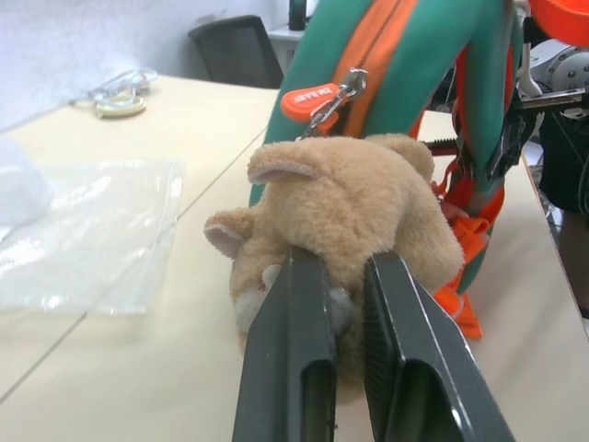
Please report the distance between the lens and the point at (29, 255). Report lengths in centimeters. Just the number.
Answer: 34.6
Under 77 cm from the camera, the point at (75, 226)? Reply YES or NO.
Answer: YES
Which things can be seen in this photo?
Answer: Plush toy, gripper jaws, table, clear plastic bag, chair, green and orange zippered item
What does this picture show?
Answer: A gripper with dark jaws holds a tan plush toy above a pale tabletop, with a green and orange item with a zipper behind it.
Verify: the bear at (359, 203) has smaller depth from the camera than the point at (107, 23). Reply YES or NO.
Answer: YES
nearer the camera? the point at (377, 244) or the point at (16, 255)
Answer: point at (377, 244)
